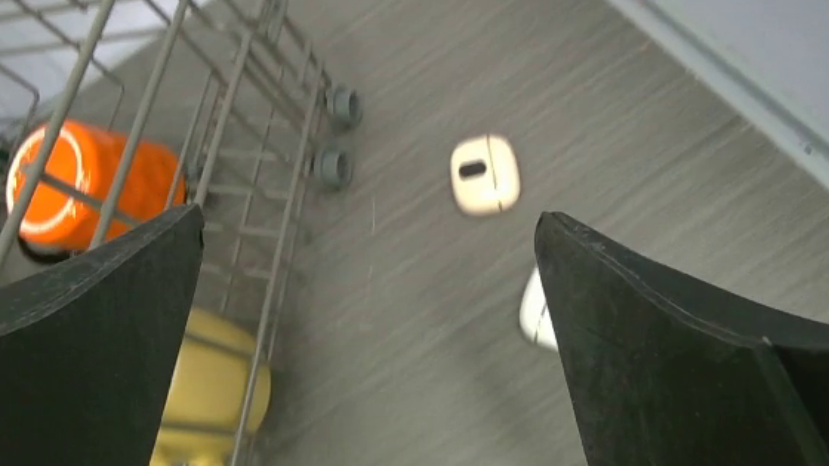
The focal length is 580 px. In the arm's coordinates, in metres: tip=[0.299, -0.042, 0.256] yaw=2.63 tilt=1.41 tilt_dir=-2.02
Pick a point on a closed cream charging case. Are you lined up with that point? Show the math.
Closed cream charging case: at (483, 173)
Going straight down, the gripper lands at: (516, 372)
Offset right in the image ≈ -0.003 m
Offset up in the image ≈ 0.120 m
Image right, in the arm's axes = (cos(yaw), sin(yaw)) = (cos(2.63), sin(2.63)) = (-0.872, 0.490)
Image up, in the arm's axes = (-sin(yaw), cos(yaw)) = (-0.490, -0.872)
Move = offset right × image right + offset up × image up = -0.003 × (-0.872, 0.490) + 0.120 × (-0.490, -0.872) = (-0.056, -0.106) m
Goal = tip + move = (0.299, -0.042) + (-0.056, -0.106) = (0.243, -0.148) m
Length of the move = √((-0.056)² + (-0.106)²) = 0.120 m
Lined up (within 0.02 m)? 0.120 ≥ 0.02, so no
